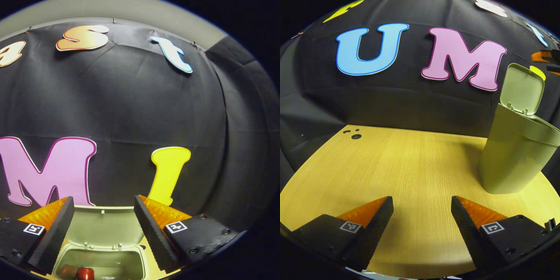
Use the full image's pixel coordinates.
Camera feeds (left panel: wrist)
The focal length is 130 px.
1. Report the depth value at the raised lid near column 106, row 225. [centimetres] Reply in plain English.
That's 16.7 cm.
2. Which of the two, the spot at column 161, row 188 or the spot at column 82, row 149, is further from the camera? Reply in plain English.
Looks like the spot at column 161, row 188.
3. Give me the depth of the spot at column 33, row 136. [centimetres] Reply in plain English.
24.3 cm or so.
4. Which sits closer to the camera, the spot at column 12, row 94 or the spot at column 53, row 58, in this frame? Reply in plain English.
It looks like the spot at column 12, row 94 is nearer.
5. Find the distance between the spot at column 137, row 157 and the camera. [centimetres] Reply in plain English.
36.2 cm from the camera.
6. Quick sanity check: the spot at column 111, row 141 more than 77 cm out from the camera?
no
